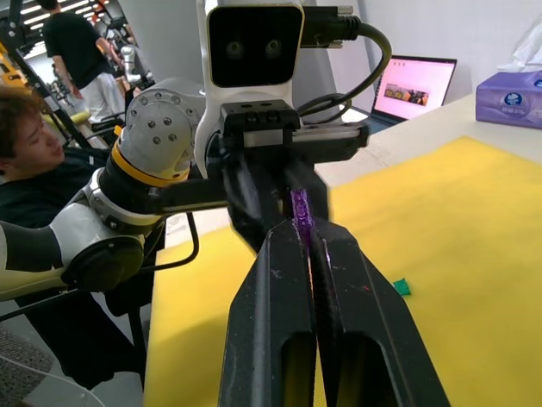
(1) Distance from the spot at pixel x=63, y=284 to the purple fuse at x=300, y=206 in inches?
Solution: 10.3
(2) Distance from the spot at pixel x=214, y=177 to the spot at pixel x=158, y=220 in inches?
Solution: 6.0
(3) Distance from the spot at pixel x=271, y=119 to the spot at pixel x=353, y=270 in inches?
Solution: 4.3
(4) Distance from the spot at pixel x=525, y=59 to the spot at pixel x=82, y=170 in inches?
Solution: 41.3
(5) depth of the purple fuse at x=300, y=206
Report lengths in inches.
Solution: 4.1
